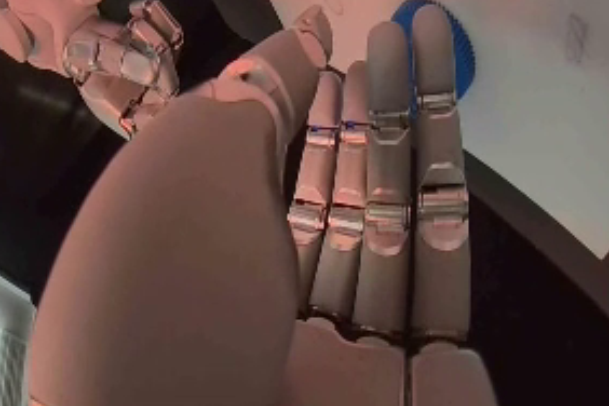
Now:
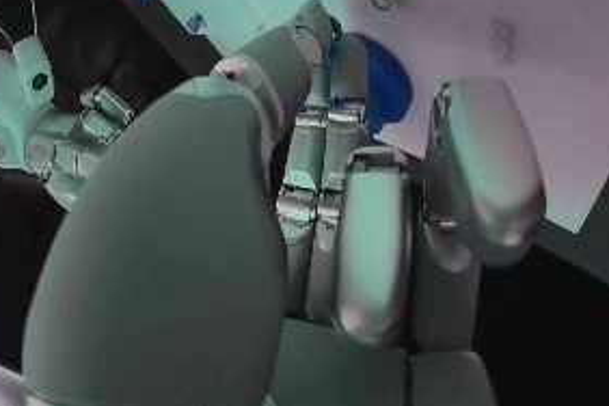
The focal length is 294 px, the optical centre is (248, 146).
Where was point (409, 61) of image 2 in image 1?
[479, 37]
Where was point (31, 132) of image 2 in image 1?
[73, 31]
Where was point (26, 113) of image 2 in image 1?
[71, 12]
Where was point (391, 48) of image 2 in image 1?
[464, 21]
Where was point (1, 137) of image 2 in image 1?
[40, 30]
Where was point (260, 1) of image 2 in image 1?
out of view
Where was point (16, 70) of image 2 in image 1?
out of view
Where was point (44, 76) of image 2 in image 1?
out of view
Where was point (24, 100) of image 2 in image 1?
out of view
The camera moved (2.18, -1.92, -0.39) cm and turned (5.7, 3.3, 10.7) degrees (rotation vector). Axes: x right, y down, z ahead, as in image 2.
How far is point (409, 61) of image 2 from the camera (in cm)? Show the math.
Match in image 1: (479, 37)
Lens distortion: too large to triangulate
Depth ≈ 14.2 cm
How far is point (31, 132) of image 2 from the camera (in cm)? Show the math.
Match in image 1: (73, 31)
Lens distortion: too large to triangulate
Depth ≈ 26.7 cm
